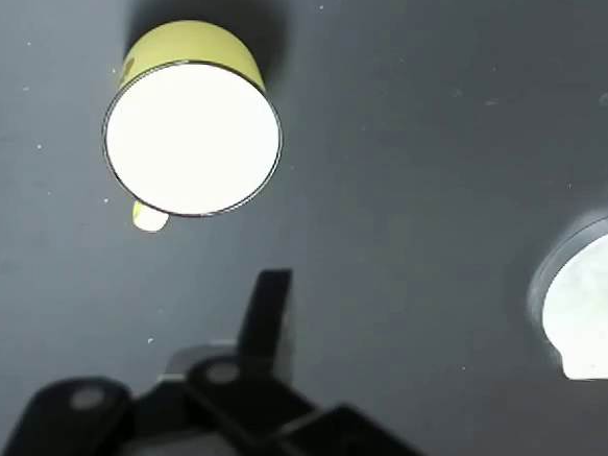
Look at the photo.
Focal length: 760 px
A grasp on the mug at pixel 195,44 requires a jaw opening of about 92 mm.
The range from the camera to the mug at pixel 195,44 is 424 mm.
